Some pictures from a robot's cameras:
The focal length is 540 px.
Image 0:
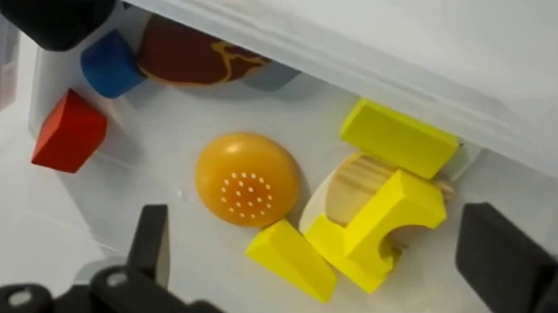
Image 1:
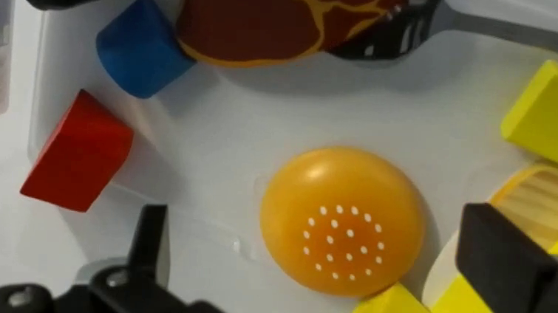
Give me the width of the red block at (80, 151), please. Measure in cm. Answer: 3.4 cm
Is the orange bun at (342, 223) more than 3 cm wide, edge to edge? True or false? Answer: true
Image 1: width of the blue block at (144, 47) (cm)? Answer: 3.3 cm
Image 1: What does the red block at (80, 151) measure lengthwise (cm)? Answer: 4.9 cm
